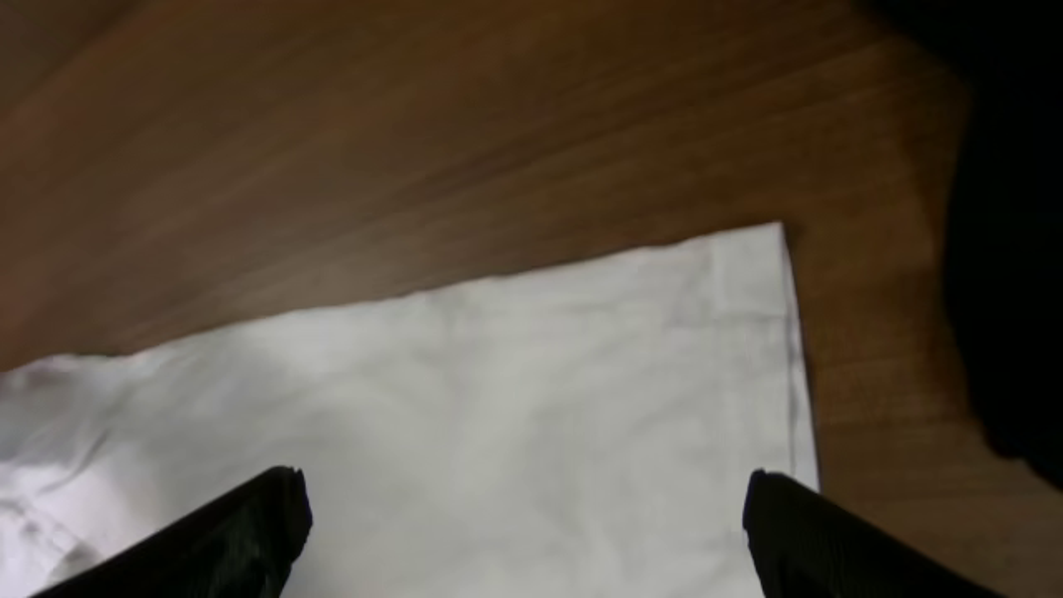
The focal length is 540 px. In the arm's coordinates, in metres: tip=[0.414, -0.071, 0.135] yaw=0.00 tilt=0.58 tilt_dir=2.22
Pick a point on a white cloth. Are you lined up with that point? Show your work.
White cloth: at (529, 421)
Where the gripper would land: (655, 386)
Offset right in the image ~ -0.060 m
Offset up in the image ~ -0.020 m
Image right, in the arm's axes = (cos(yaw), sin(yaw)) = (cos(0.00), sin(0.00)) = (1.000, 0.000)
Image up, in the arm's axes = (-sin(yaw), cos(yaw)) = (0.000, 1.000)
Move = offset right * image right + offset up * image up = -0.060 * (1.000, 0.000) + (-0.020) * (0.000, 1.000) = (-0.060, -0.020) m
Target = tip + move = (0.414, -0.071) + (-0.060, -0.020) = (0.354, -0.091) m
Length of the move = sqrt((-0.060)**2 + (-0.020)**2) = 0.063 m
Lined up (within 0.02 m)? 0.063 >= 0.02, so no
